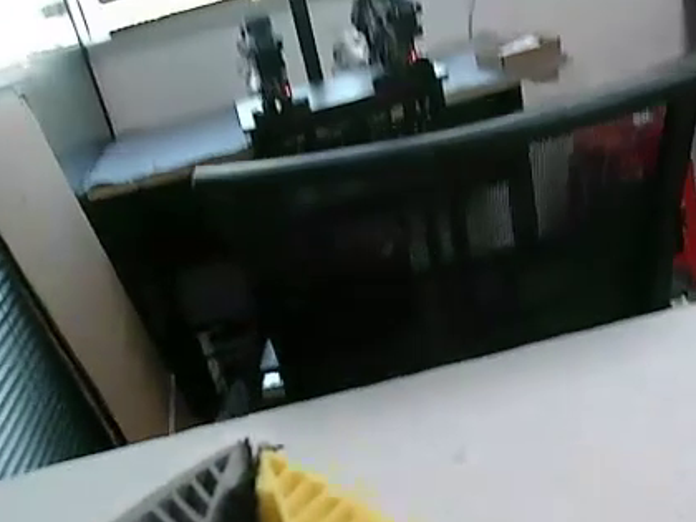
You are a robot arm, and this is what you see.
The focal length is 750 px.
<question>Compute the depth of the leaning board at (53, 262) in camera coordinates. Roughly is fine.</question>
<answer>120 centimetres</answer>
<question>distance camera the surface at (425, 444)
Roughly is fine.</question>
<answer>56 centimetres</answer>
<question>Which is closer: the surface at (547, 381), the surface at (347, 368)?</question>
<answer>the surface at (547, 381)</answer>
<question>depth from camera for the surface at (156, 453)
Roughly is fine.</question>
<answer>63 centimetres</answer>
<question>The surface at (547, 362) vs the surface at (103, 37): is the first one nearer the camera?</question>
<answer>yes</answer>
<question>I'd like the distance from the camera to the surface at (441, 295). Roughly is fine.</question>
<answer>79 centimetres</answer>
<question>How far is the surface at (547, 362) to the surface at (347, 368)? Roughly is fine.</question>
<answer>29 centimetres</answer>
